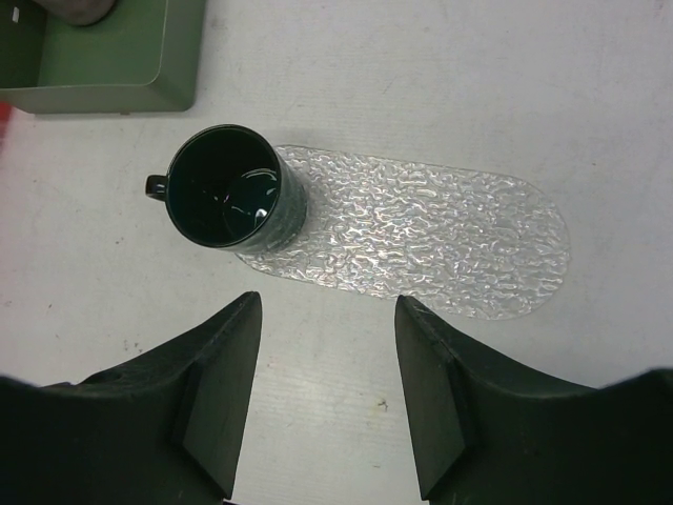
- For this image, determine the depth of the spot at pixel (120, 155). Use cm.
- 41.3 cm from the camera.
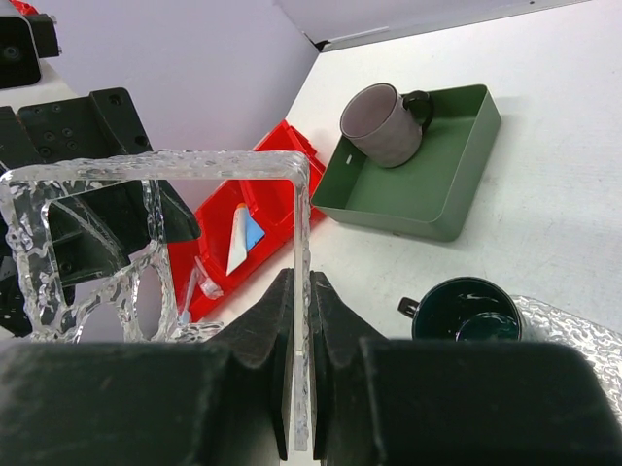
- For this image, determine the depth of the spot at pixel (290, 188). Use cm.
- 69.3 cm from the camera.
